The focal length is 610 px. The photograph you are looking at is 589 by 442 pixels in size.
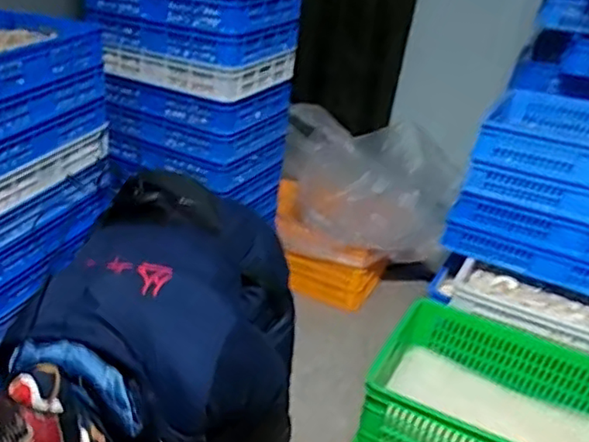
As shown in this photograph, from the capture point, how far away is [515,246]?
1856 millimetres

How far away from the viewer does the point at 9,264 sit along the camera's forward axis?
1594 mm

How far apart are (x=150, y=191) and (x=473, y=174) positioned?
1015 millimetres

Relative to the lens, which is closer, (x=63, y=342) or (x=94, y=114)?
(x=63, y=342)

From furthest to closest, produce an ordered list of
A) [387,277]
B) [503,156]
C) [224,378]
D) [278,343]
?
[387,277], [503,156], [278,343], [224,378]

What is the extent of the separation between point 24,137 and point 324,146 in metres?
1.661

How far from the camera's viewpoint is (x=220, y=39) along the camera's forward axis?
5.844 ft

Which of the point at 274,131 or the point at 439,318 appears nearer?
the point at 439,318

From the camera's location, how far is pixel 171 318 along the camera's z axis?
98.6 cm

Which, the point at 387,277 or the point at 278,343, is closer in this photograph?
the point at 278,343

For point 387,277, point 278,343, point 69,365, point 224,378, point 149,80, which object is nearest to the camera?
point 69,365

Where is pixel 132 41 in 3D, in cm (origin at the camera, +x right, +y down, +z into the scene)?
(-52.3, -57.2, 194.0)

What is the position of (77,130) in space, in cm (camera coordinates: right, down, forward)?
(-66.2, -27.7, 180.1)

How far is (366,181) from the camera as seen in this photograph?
108.07 inches

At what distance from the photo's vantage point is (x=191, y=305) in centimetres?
102.8

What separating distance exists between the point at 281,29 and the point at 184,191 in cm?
99.5

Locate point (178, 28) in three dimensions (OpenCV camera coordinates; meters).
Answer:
(-0.357, -0.580, 1.866)

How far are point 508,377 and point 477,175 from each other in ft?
1.835

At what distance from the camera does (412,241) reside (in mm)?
2660

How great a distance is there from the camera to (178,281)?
3.438 feet

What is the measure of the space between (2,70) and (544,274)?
1.543 metres

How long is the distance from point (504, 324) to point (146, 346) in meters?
1.150

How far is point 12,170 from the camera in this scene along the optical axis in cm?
151.8
